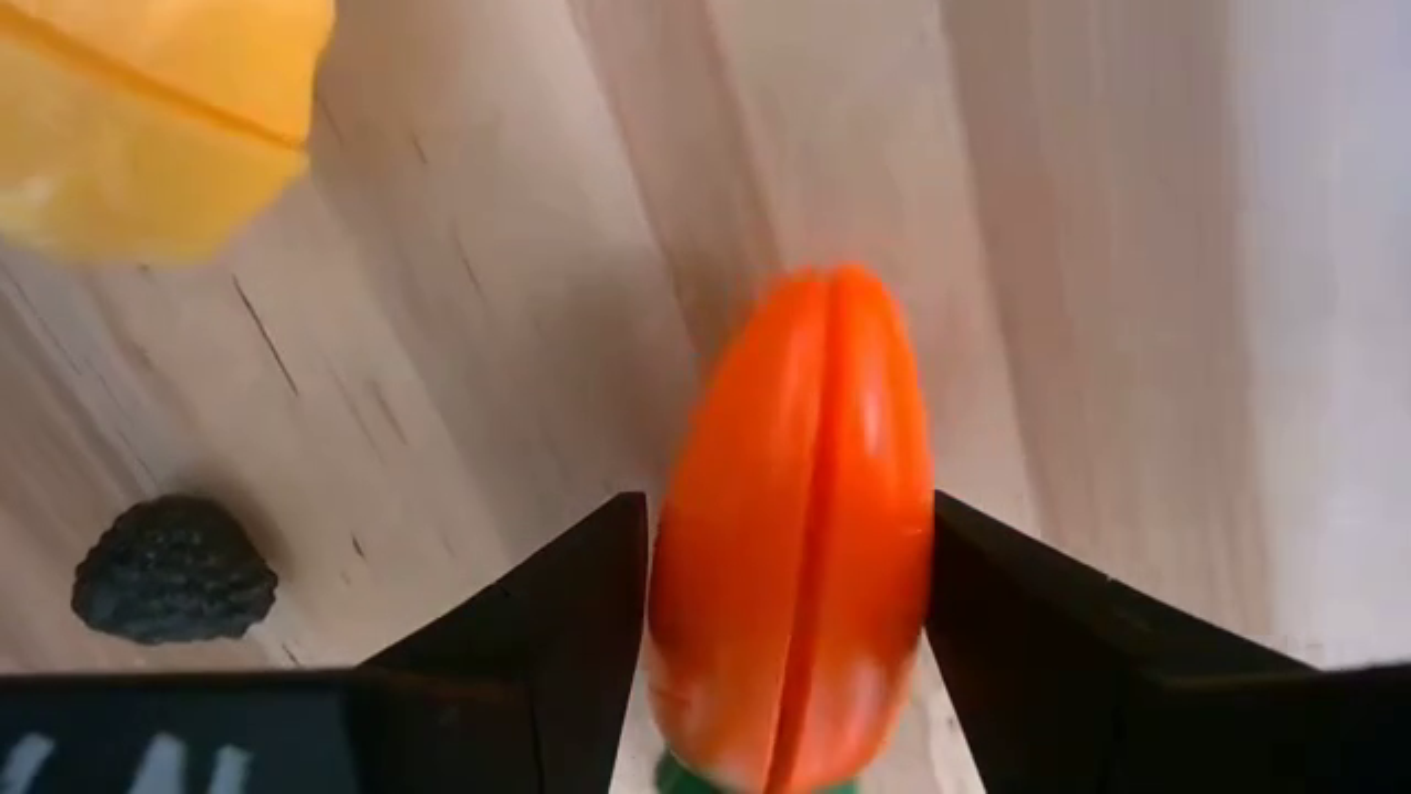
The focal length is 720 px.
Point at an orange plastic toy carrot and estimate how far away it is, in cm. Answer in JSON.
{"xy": [790, 570], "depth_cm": 8.3}
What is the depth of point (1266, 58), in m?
0.089
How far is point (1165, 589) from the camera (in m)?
0.122
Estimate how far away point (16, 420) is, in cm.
12.1
